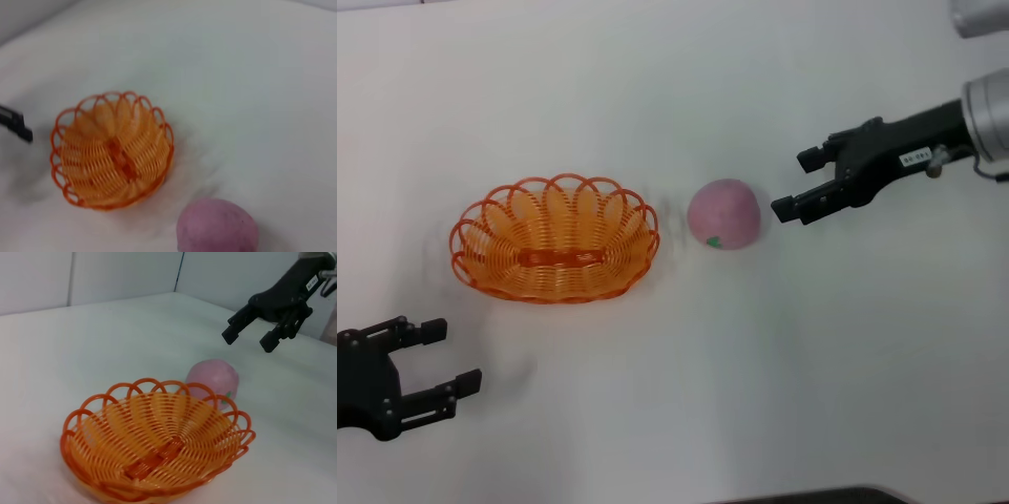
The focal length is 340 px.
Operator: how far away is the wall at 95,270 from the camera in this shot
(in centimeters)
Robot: 61.3 centimeters
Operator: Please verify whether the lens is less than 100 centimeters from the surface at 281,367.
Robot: Yep
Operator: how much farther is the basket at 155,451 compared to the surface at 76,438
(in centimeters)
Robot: 4.4 centimeters
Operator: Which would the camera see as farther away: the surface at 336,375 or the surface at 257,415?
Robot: The surface at 336,375
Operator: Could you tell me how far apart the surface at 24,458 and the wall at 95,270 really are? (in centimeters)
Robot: 43.4 centimeters
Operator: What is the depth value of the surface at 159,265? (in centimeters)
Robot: 77.3 centimeters
